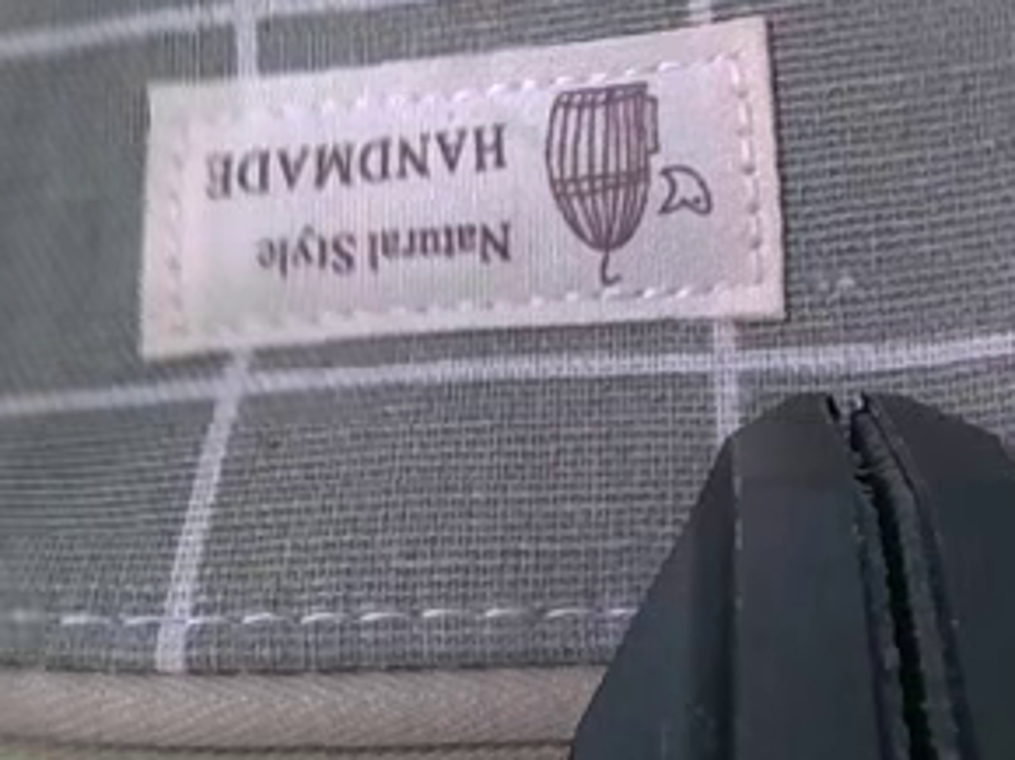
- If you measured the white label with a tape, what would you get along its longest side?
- 5.2 cm
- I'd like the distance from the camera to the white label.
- 10.9 cm
